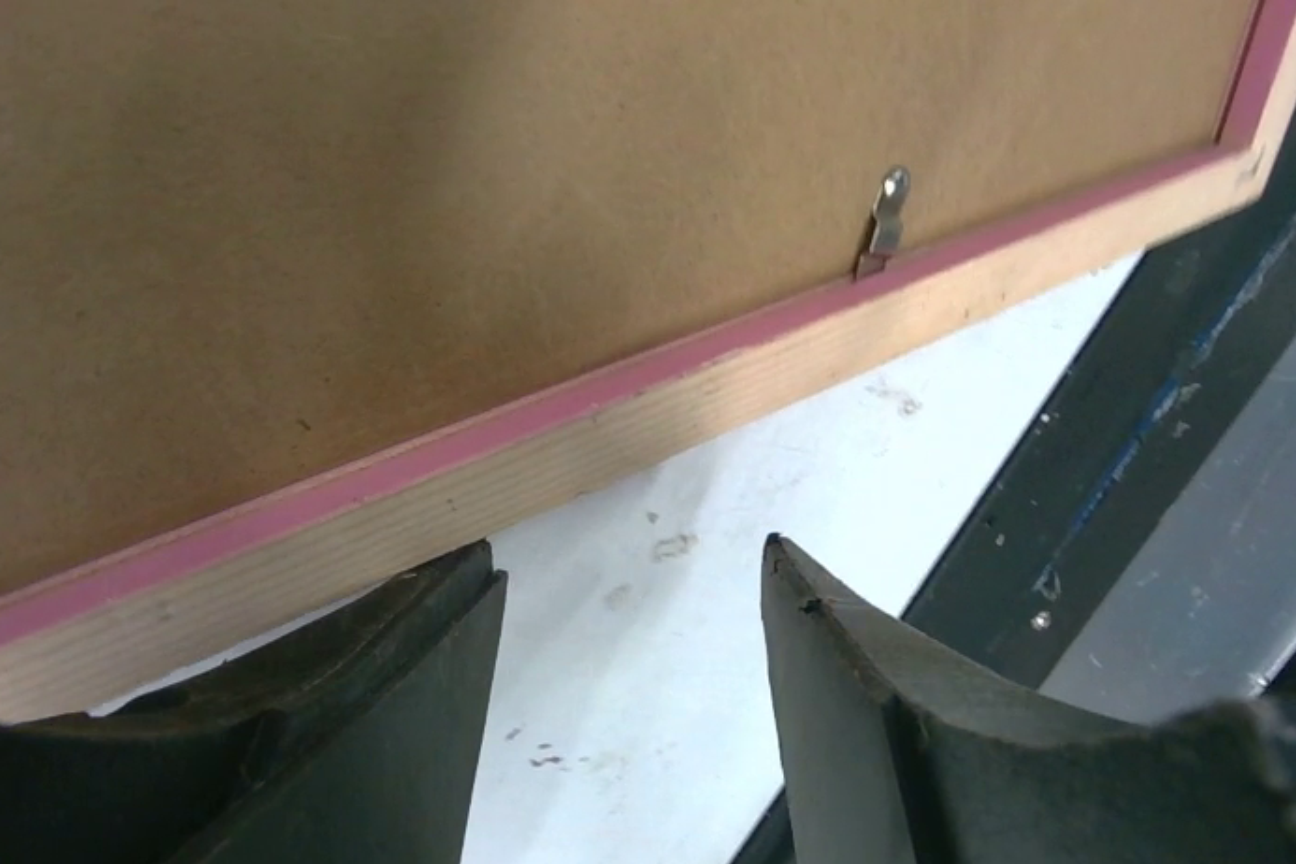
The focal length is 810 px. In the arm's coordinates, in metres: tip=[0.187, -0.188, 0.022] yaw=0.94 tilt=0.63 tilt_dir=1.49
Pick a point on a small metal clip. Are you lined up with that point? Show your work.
Small metal clip: pixel (885, 232)
Where the gripper would land if lowered vertically: (583, 505)
Error right in the picture ≈ 0.066 m
Error up in the picture ≈ 0.045 m
Picture right, in the arm's axes = (cos(yaw), sin(yaw)) = (cos(0.94), sin(0.94)) = (0.590, 0.808)
Picture up, in the arm's axes = (-sin(yaw), cos(yaw)) = (-0.808, 0.590)
Move = error right × picture right + error up × picture up = 0.066 × (0.590, 0.808) + 0.045 × (-0.808, 0.590) = (0.003, 0.080) m
Goal = tip + move = (0.187, -0.188) + (0.003, 0.080) = (0.190, -0.108) m
Distance to move = √(0.003² + 0.080²) = 0.080 m
Lined up (within 0.02 m)? 0.080 ≥ 0.02, so no
